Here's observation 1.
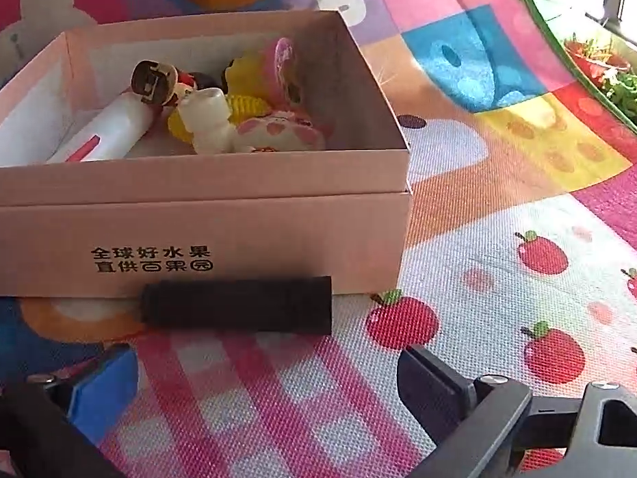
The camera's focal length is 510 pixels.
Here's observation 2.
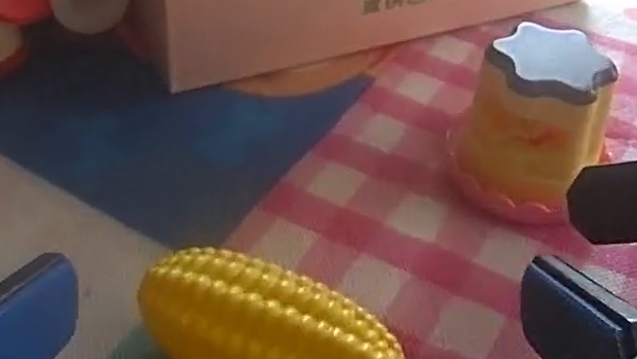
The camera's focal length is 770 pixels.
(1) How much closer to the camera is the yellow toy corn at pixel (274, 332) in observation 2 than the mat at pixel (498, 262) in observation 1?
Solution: 78 millimeters
